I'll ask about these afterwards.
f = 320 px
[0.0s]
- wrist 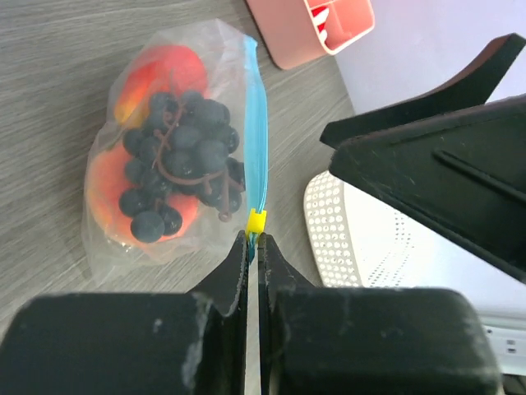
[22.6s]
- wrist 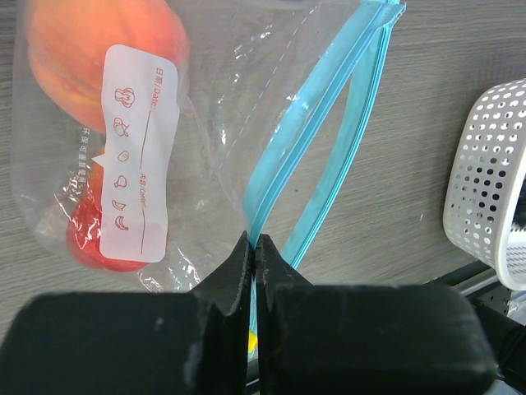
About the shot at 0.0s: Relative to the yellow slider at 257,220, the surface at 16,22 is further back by 79 mm.
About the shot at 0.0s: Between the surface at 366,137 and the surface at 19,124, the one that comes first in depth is the surface at 366,137.
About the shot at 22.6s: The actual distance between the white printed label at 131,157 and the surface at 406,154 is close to 273 mm.
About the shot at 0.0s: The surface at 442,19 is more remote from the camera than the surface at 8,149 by 322 mm.
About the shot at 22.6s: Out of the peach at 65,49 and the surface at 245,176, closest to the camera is the peach at 65,49.
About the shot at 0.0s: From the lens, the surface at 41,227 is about 227 mm away.
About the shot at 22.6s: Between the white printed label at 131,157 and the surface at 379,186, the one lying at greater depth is the surface at 379,186.
